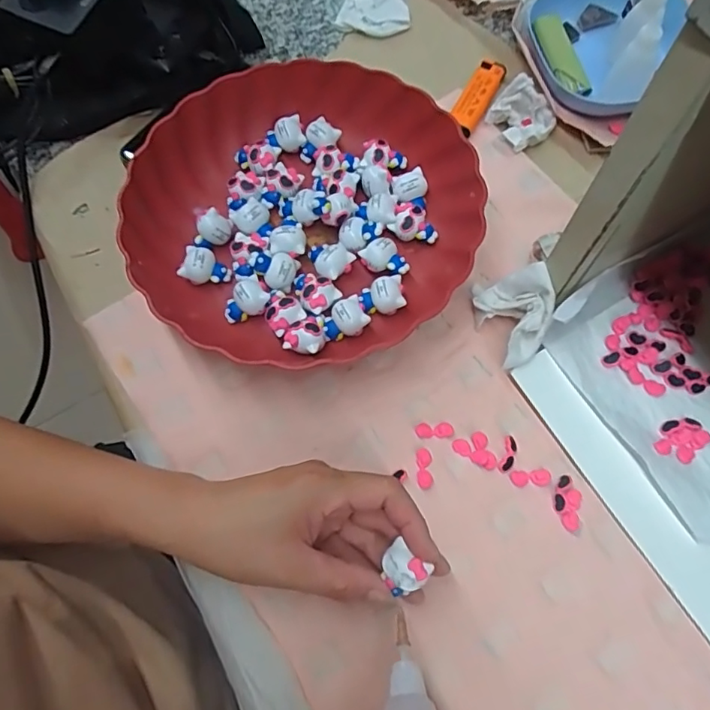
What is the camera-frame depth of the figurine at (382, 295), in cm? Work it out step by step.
Edge pixels: (357, 295), (404, 295)
Real size across the line of sight ≈ 3.2 cm
Size in the image = 404 − 357 = 47 px
Focal length ≈ 540 px
Depth = focal length × real size / size in the image = 540 × 3.2 / 47 = 36.8 cm
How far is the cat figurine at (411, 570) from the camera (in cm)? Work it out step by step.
Edge pixels: (385, 551), (423, 586)
Real size across the line of sight ≈ 2.8 cm
Size in the image = √((423 − 385)² + (586 − 551)²) = 52 px
Depth = focal length × real size / size in the image = 540 × 2.8 / 52 = 29.1 cm
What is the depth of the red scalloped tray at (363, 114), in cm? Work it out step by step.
Edge pixels: (119, 214), (485, 214)
Real size across the line of sight ≈ 26.6 cm
Size in the image = 485 − 119 = 366 px
Depth = focal length × real size / size in the image = 540 × 26.6 / 366 = 39.2 cm
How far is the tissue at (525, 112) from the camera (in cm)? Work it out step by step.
Edge pixels: (500, 91), (546, 138)
Real size across the line of sight ≈ 5.3 cm
Size in the image = √((546 − 500)² + (138 − 91)²) = 66 px
Depth = focal length × real size / size in the image = 540 × 5.3 / 66 = 43.4 cm
